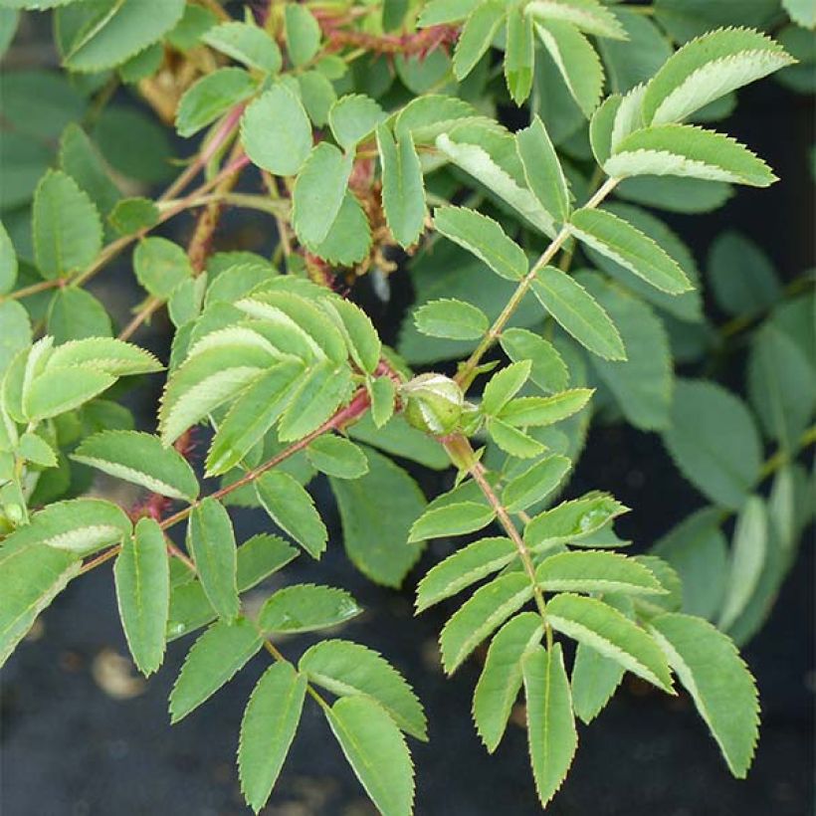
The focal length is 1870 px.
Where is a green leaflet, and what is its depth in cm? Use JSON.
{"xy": [687, 156], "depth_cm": 26.3}
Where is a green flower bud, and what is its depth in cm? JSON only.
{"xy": [433, 403], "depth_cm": 26.6}
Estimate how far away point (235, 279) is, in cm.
29.3
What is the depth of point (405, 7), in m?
0.325
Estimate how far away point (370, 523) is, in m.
0.323
